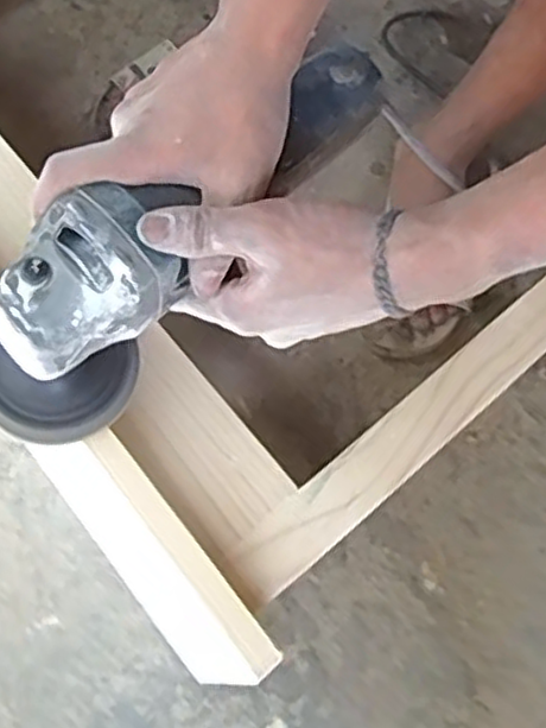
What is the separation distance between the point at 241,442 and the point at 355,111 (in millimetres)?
205

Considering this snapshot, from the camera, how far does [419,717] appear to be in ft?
2.483

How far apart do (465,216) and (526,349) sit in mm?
220

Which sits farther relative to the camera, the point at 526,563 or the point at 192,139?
the point at 526,563

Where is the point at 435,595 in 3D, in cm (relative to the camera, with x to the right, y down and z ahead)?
(14.1, 20.2, 79.8)

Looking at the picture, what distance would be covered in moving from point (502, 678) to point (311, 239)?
0.546 metres

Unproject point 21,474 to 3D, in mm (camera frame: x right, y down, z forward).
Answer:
(-230, 99, 747)

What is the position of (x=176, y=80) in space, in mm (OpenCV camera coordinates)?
(-47, -140, 384)

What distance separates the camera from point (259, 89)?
0.373 meters

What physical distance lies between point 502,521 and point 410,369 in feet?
0.537

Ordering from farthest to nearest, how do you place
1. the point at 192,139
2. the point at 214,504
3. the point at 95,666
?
the point at 95,666 > the point at 214,504 > the point at 192,139

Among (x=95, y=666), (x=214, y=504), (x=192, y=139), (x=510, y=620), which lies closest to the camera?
(x=192, y=139)

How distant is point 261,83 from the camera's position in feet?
1.226

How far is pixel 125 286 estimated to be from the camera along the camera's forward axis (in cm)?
37.8

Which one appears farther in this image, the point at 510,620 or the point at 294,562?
the point at 510,620

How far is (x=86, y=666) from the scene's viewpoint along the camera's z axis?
707mm

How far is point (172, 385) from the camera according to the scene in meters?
0.493

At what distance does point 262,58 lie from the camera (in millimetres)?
368

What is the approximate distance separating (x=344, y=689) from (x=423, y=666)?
0.072 metres

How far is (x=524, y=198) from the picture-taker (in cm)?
34.2

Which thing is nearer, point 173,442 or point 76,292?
point 76,292

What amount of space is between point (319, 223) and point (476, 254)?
6.9cm

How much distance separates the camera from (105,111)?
0.855 m
